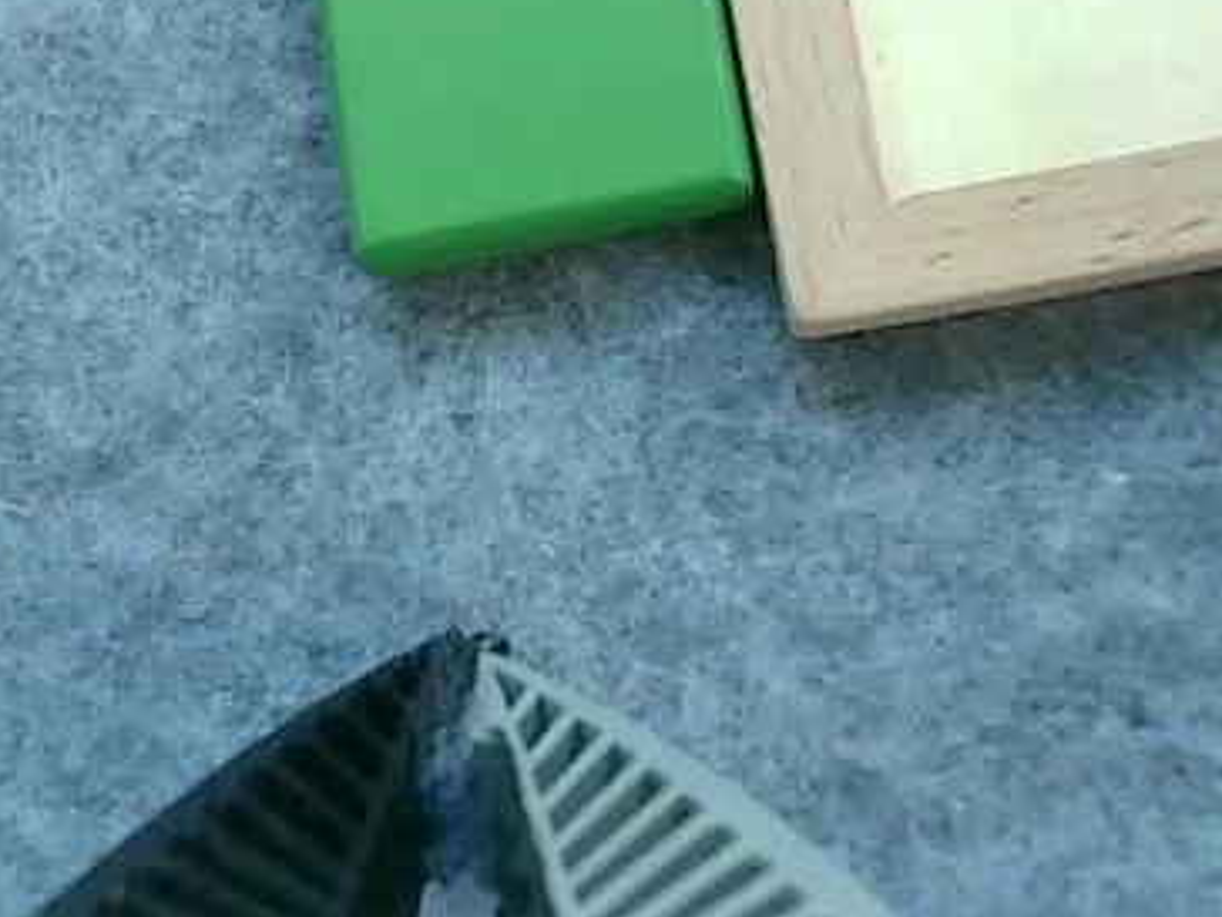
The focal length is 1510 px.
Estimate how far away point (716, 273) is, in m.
0.13
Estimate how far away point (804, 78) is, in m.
0.12
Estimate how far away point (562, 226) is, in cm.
12.8
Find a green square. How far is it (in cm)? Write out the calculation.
Pixel: (535, 85)
Opposite edges: (330, 79), (723, 6)
Apparent size = sqrt((723 - 330)^2 + (79 - 6)^2) = 400 px
True size: about 3.4 cm
Depth = focal length * true size / apparent size = 1510 * 3.4 / 400 = 12.8 cm
